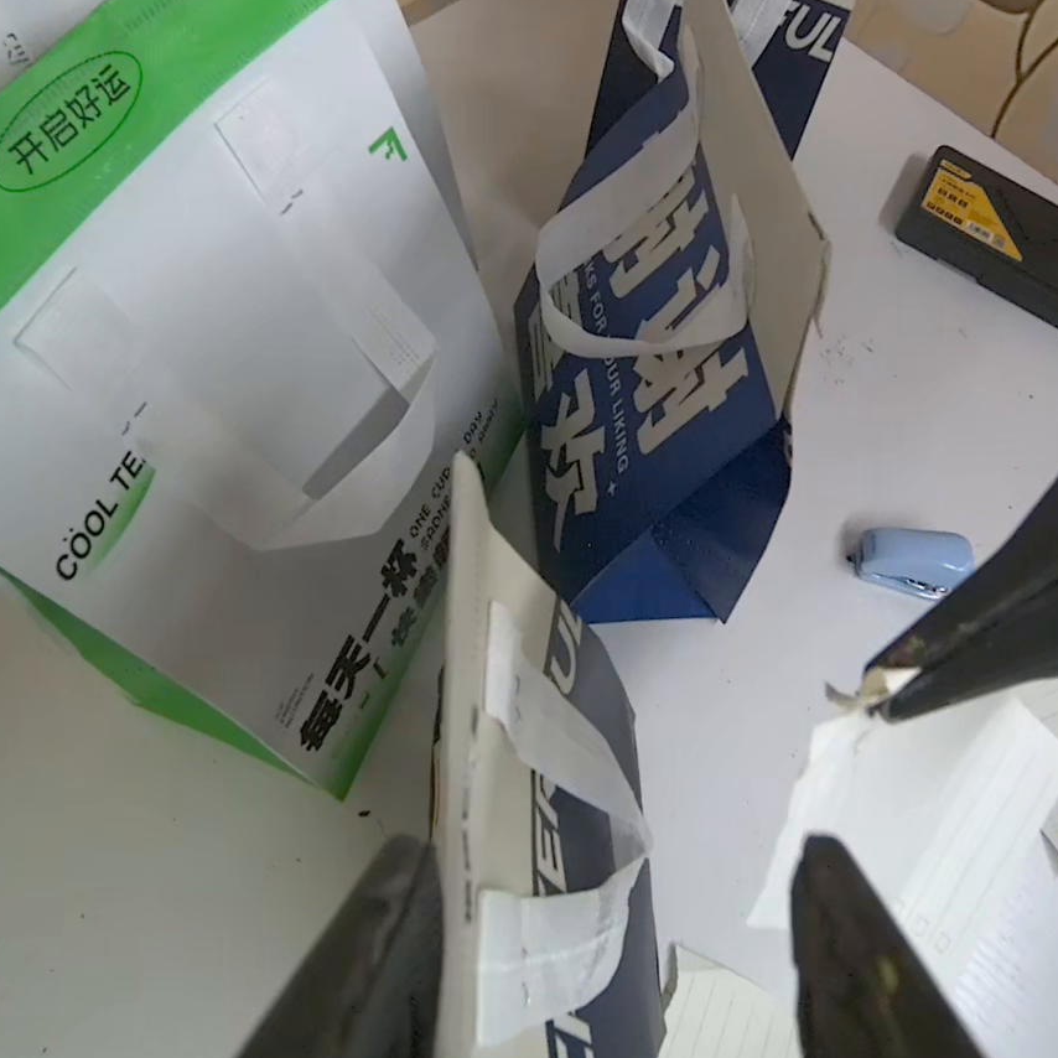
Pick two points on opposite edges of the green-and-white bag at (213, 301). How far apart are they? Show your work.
True span: about 19.1 cm
Opposite edges: (15, 585), (379, 66)
Span in the image = sqrt((379 - 15)^2 + (585 - 66)^2) = 634 px
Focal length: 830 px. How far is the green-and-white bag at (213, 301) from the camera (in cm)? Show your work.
Depth = focal length * true span / span in the image = 830 * 19.1 / 634 = 25.0 cm
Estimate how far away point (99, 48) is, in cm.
22.3
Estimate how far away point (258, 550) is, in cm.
28.5
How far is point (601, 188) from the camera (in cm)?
39.3
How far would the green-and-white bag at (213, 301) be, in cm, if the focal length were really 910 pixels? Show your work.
Depth = focal length * true span / span in the image = 910 * 19.1 / 634 = 27.4 cm
